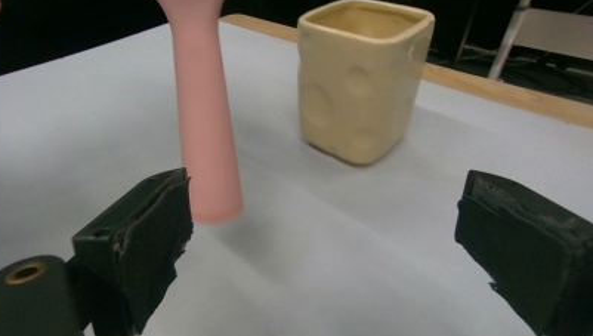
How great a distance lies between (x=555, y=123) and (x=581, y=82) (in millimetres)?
1768

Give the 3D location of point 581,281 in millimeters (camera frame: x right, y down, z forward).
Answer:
(54, 22, 62)

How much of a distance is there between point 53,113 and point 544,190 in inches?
19.25

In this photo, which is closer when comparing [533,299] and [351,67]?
[533,299]

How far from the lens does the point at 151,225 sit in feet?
0.230

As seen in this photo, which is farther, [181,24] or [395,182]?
[395,182]

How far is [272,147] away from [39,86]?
13.31 inches

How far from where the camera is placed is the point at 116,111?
0.355 m

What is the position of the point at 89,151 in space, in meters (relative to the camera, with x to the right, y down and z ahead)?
(-0.198, -0.016, 0.302)

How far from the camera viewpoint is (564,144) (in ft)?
0.983

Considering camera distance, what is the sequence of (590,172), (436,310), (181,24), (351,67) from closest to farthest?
(181,24) → (436,310) → (351,67) → (590,172)

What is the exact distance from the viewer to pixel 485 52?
1856mm

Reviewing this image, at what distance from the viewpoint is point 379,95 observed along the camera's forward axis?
0.745ft

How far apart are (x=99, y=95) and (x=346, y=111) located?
315 millimetres

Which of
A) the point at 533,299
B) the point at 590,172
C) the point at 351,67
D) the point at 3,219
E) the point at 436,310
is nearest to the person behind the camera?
the point at 533,299

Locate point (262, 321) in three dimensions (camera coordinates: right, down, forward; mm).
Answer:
(-20, 88, 184)

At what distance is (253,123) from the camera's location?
332mm

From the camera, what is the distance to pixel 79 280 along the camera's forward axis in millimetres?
62

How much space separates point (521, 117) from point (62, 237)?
42.8cm

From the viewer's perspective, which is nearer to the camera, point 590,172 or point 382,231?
point 382,231

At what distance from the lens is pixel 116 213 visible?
2.65 inches

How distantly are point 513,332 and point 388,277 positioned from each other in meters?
0.070

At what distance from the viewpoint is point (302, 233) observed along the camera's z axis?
0.229 meters
